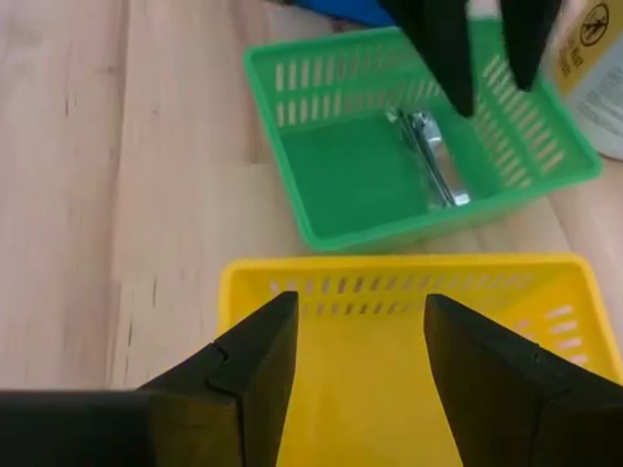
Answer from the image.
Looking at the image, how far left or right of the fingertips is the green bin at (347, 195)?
0.1 centimetres to the left.
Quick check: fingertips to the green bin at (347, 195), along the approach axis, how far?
Approx. 13.6 centimetres.
